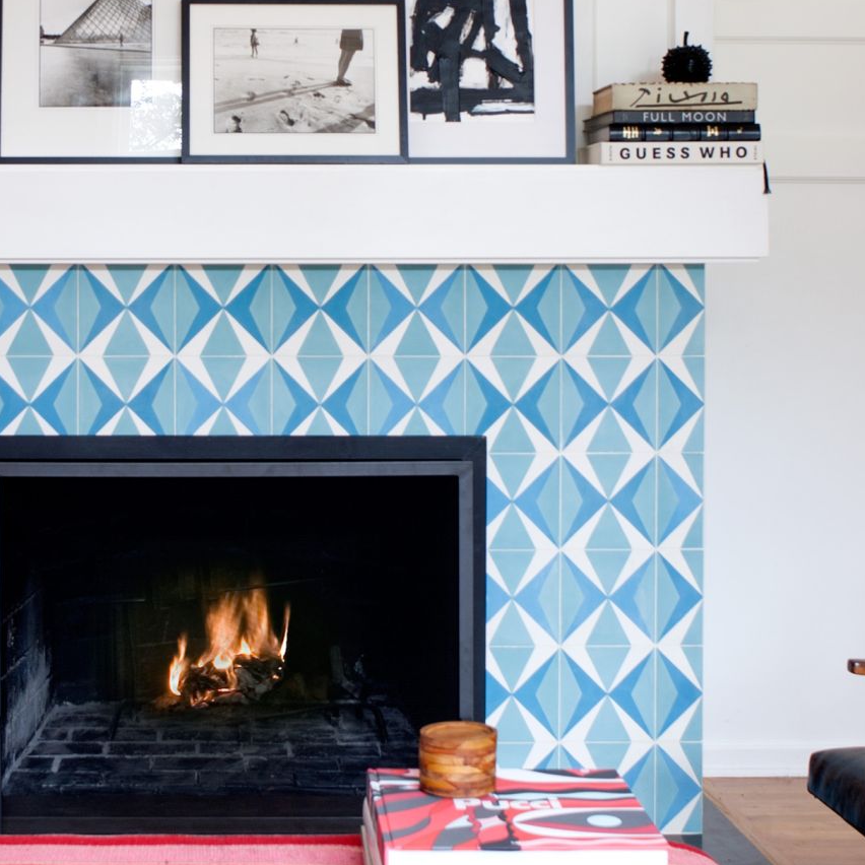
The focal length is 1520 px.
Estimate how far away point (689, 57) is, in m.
2.730
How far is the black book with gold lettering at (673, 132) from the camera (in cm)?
272.5
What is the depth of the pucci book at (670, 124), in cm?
272.3
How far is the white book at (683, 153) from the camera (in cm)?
272.5
